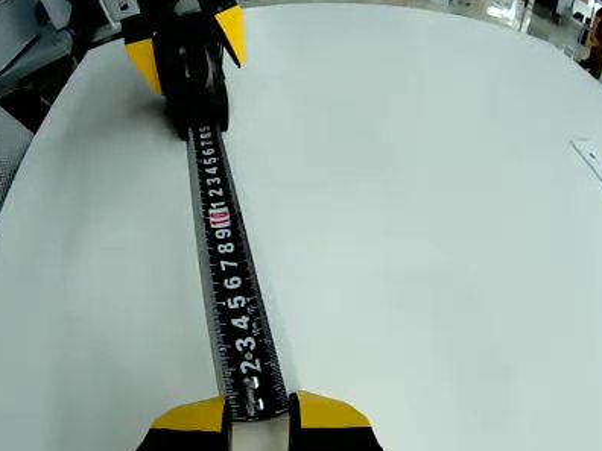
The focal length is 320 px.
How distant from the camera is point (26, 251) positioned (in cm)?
16.0

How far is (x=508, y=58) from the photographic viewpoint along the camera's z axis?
35.0cm

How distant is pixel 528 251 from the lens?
165 mm

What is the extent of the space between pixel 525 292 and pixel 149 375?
202 mm

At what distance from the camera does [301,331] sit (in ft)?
0.46

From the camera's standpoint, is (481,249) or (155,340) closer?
(155,340)

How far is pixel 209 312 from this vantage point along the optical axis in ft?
0.46

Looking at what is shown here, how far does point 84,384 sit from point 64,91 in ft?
1.21

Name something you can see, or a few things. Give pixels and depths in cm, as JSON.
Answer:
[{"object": "case", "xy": [190, 64], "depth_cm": 20.2}]

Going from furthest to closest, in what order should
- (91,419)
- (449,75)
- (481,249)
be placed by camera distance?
(449,75)
(481,249)
(91,419)

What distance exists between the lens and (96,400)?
0.11m

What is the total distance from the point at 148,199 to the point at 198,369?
0.11 metres

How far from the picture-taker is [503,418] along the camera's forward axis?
11.1 cm

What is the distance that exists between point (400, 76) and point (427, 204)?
0.16 metres

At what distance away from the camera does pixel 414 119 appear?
9.21 inches

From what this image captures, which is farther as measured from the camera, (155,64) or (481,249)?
(155,64)

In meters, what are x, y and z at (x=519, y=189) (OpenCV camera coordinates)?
(0.160, -0.028, 0.195)

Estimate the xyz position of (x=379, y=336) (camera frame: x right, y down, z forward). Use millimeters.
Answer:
(37, 50, 138)
